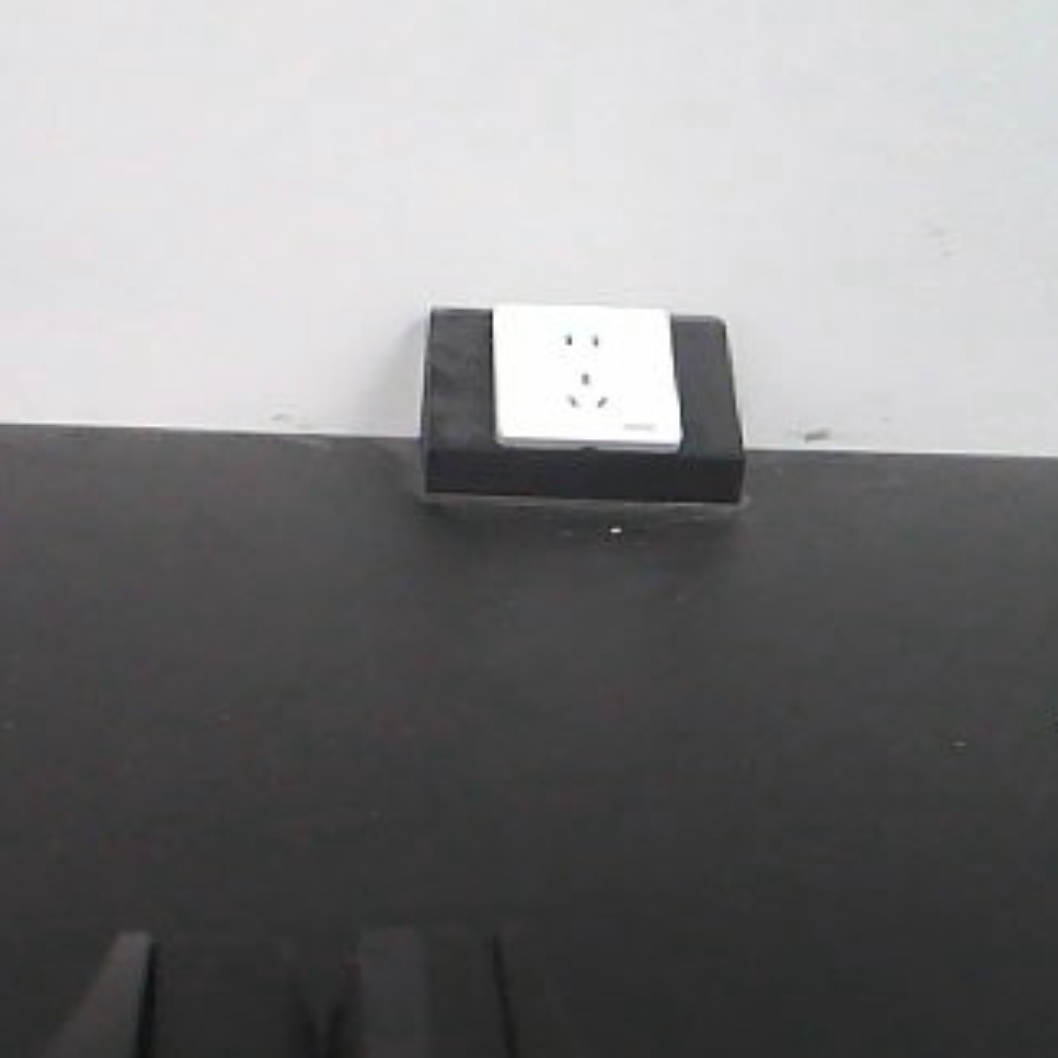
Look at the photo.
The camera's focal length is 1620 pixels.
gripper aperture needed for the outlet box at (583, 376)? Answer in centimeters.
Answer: Approx. 8.4 cm
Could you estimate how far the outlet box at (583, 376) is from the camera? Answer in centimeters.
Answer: Approx. 76.5 cm
